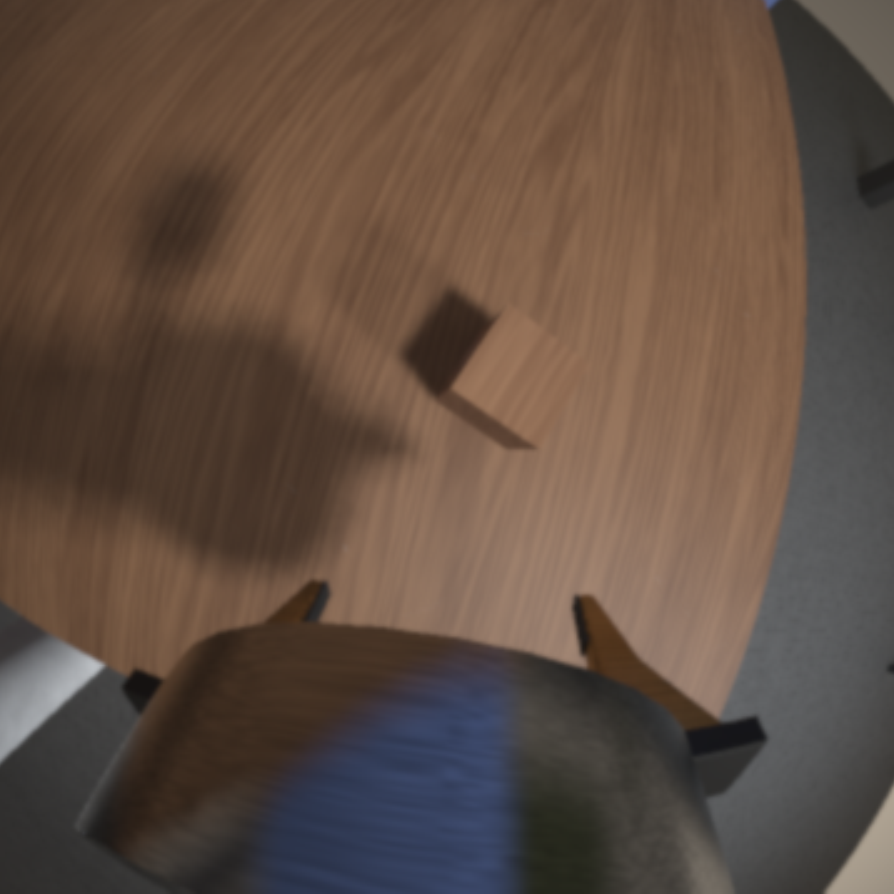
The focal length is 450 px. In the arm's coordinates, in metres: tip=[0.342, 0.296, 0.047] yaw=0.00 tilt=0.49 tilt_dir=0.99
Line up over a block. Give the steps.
Block: pixel (513, 380)
Going straight down, the gripper lands at: (416, 542)
Error right in the picture ~ 0.024 m
Error up in the picture ~ 0.056 m
Picture right, in the arm's axes = (cos(yaw), sin(yaw)) = (cos(0.00), sin(0.00)) = (1.000, 0.000)
Picture up, in the arm's axes = (-sin(yaw), cos(yaw)) = (0.000, 1.000)
Move = error right * picture right + error up * picture up = 0.024 * (1.000, 0.000) + 0.056 * (0.000, 1.000) = (0.024, 0.056) m
Target = tip + move = (0.342, 0.296) + (0.024, 0.056) = (0.366, 0.352) m
Length of the move = sqrt(0.024**2 + 0.056**2) = 0.061 m
Already lined up (within 0.02 m)? 0.061 >= 0.02, so no
